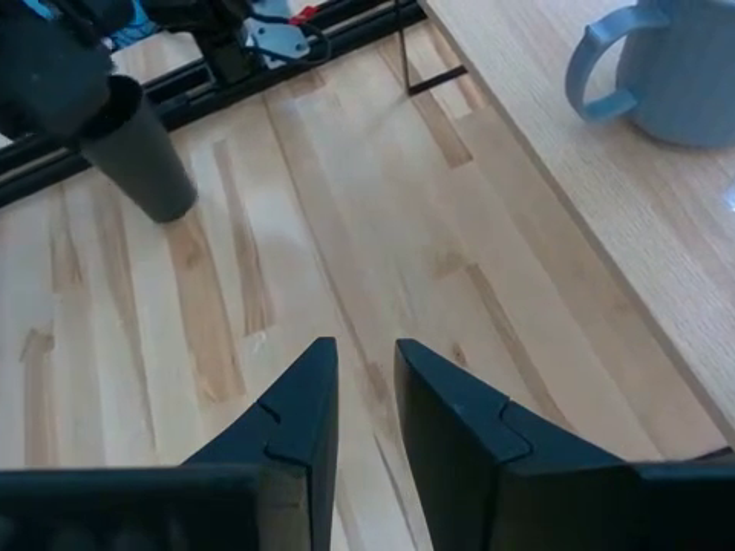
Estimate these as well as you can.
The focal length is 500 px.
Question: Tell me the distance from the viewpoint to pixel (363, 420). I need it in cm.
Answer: 38.8cm

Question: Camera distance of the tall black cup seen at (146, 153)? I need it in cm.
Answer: 42.1cm

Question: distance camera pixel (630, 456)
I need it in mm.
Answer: 350mm

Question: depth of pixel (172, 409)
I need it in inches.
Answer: 16.4in

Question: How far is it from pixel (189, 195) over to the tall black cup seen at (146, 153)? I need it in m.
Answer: 0.080m

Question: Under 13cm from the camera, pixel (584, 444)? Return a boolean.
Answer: True

